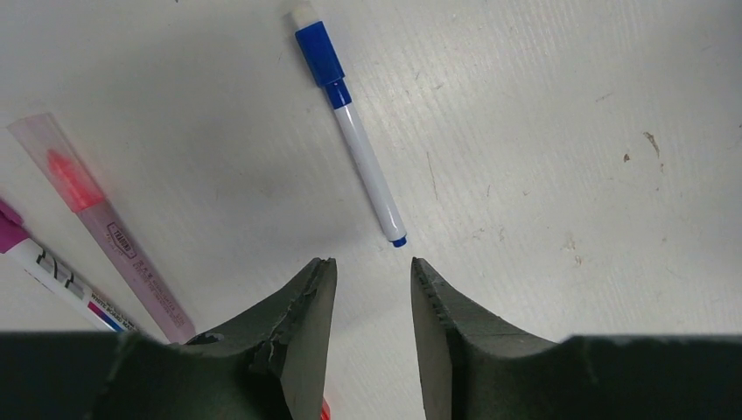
Query: Which side of the image would the white pen near 312,38 move toward on its way to the pale pink pen near 34,130, the left or the right?
Result: Left.
Query: Will the fingertips go beyond the white pen near 312,38 if the gripper is pushed forward 20 cm? Return a boolean.
Result: True
Query: When the pale pink pen near 34,130 is moved to the white pen near 312,38, is the motion up or down in the image?
Result: Up.
